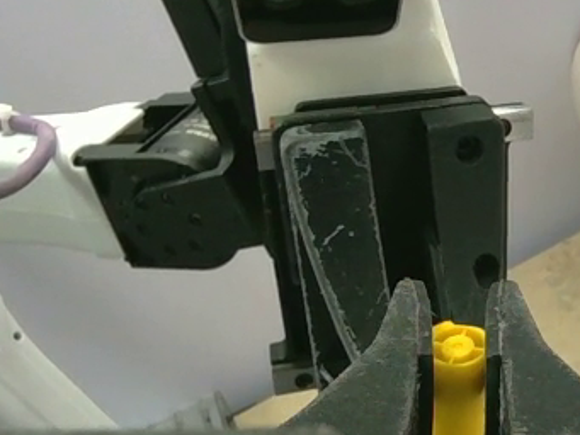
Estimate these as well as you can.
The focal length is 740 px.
As for the spot at 330,123 and the spot at 293,316, the farther away is the spot at 293,316.
The spot at 284,262 sits twenty-two centimetres from the camera.
The z-distance from the camera to the spot at 310,313 is twenty-two centimetres.
The distance from the camera to the spot at 546,425 is seven centimetres.
The camera sees the spot at 82,415 at a depth of fifty-four centimetres.
The spot at 145,7 has a depth from the camera of seventy-three centimetres.
